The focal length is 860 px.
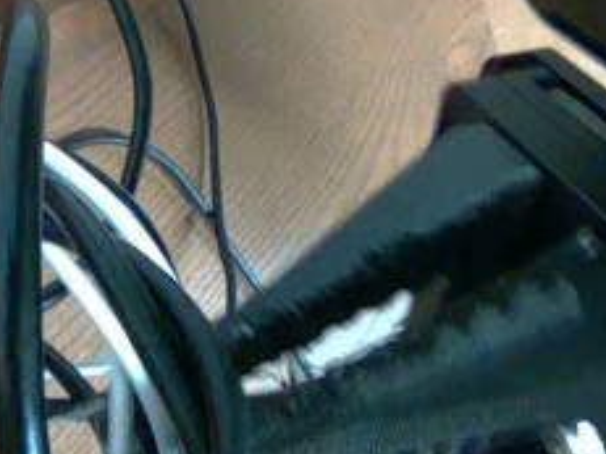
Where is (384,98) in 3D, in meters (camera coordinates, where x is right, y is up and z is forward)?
(0.058, 0.094, 0.640)

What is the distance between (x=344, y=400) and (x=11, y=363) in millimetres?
49

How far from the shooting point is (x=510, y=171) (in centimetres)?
14.0

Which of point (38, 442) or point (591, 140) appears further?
point (591, 140)

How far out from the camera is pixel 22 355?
90mm

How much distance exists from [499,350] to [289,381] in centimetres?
3.0

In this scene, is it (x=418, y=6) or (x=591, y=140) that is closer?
(x=591, y=140)

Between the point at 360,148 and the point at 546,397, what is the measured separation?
1.551 ft

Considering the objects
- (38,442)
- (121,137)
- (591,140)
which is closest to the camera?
(38,442)

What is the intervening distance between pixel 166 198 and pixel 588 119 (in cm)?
26.0

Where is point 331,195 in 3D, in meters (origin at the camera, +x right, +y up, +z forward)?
(0.017, 0.019, 0.534)

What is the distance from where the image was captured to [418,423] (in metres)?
0.119

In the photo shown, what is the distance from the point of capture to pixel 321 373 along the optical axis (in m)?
0.126

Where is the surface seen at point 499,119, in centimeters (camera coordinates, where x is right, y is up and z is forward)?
(3.3, 1.8, 15.0)

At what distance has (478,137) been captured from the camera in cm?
14.7

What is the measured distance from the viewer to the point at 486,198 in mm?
137

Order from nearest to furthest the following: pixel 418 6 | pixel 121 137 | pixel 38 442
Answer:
pixel 38 442 → pixel 121 137 → pixel 418 6

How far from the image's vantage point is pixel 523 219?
0.139m

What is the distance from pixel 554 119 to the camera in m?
0.151

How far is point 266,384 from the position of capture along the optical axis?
0.127 meters

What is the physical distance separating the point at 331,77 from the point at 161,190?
213mm
